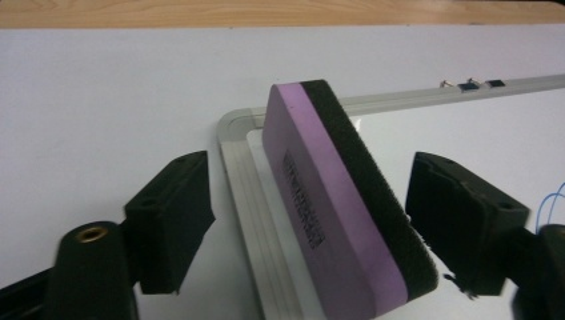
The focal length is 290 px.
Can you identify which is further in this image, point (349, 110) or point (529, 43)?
point (529, 43)

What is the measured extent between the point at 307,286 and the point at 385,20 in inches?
13.14

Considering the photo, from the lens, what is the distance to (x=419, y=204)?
95mm

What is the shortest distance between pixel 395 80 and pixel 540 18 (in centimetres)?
37.7

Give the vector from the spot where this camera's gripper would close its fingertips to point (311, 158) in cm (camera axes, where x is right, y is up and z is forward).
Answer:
(0.2, 0.8, 0.5)

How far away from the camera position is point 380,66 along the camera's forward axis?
26.5 centimetres

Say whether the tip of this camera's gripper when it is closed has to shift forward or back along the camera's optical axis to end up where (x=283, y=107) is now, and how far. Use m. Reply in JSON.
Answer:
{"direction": "forward", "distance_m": 0.023}

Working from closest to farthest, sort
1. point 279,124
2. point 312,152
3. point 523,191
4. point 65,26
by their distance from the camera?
point 312,152, point 279,124, point 523,191, point 65,26

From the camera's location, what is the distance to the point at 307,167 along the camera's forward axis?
123 mm

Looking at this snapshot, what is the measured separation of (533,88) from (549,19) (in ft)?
0.934

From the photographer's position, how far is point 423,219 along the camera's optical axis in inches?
3.68

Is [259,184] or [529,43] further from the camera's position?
[529,43]

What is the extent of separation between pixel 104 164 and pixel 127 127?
0.029 metres

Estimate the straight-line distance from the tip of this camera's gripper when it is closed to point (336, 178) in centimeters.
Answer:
1.2

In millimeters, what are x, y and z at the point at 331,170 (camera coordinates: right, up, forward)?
(19, -4, 116)

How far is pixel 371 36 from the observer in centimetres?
29.3

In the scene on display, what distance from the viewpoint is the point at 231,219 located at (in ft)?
0.524

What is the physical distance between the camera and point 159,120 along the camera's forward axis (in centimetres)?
19.1

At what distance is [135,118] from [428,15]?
1.256ft

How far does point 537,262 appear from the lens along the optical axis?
0.203 feet

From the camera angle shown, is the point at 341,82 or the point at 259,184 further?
the point at 341,82

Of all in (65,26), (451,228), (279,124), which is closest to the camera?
(451,228)

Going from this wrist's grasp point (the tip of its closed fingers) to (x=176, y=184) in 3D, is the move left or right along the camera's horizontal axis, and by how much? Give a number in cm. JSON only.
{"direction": "left", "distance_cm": 3.8}

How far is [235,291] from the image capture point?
14.0cm

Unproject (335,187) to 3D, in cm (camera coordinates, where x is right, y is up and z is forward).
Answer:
(2.0, -1.0, 11.2)

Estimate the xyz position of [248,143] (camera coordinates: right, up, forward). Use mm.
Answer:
(-21, 11, 180)

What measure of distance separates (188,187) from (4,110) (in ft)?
0.584
